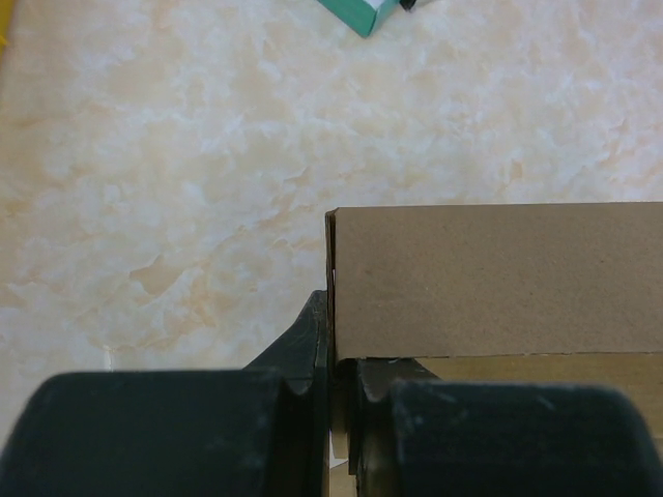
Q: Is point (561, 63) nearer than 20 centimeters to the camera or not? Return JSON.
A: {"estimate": false}
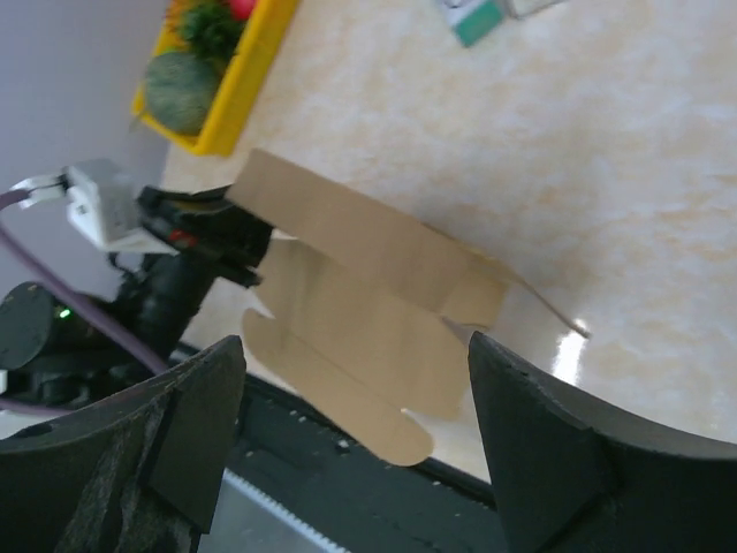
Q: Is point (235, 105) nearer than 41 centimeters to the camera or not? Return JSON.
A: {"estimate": false}
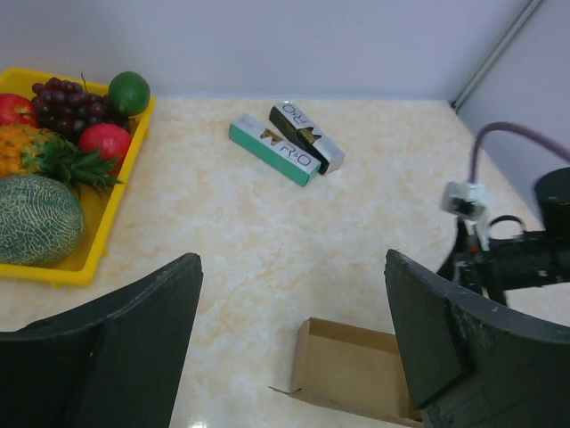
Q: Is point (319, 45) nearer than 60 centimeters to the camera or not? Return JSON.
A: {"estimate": false}
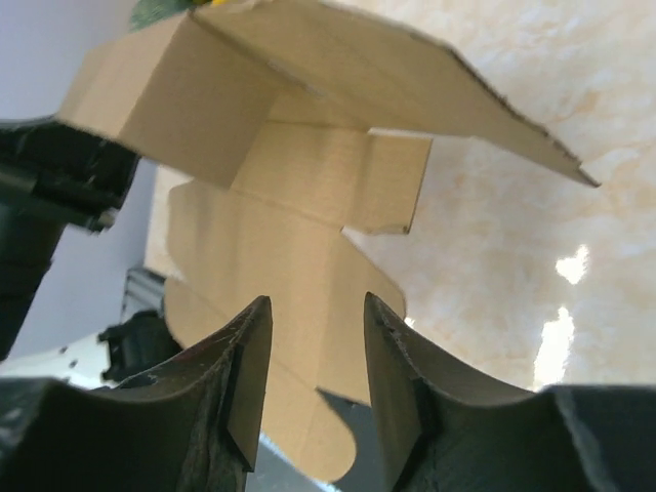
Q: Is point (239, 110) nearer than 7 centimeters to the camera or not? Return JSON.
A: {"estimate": false}
